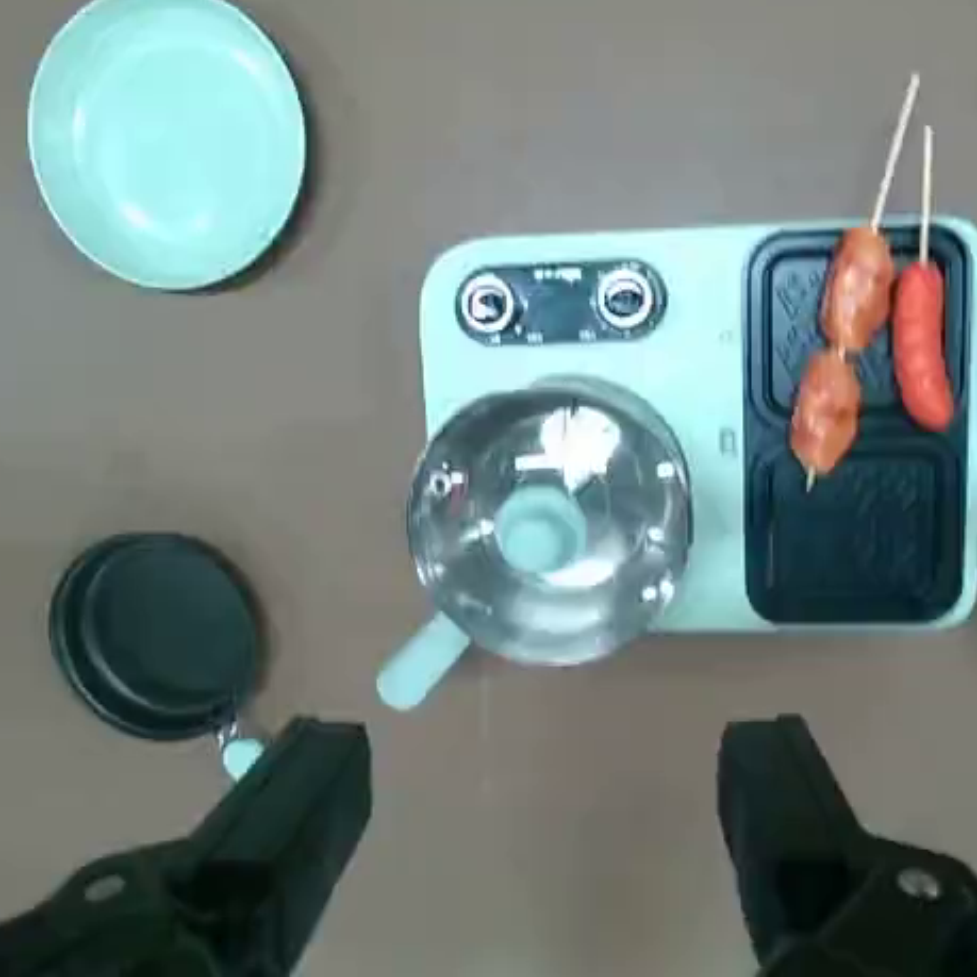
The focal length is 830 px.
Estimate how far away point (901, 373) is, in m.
0.48
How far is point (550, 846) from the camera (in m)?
0.63
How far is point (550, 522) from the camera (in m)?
0.42
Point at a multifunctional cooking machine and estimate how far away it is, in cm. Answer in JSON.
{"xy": [703, 435], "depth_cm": 52.3}
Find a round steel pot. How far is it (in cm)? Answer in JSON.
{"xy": [550, 520], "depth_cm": 42.1}
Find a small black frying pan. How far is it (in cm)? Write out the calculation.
Pixel: (156, 633)
Edge pixels: (53, 591), (260, 676)
Apparent span = sqrt((260 - 53)^2 + (676 - 591)^2) = 224 px
Real span ≈ 16.6 cm
Depth = focal length * real span / apparent span = 830 * 16.6 / 224 = 61.5 cm
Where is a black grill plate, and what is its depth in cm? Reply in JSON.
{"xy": [860, 533], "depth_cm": 52.2}
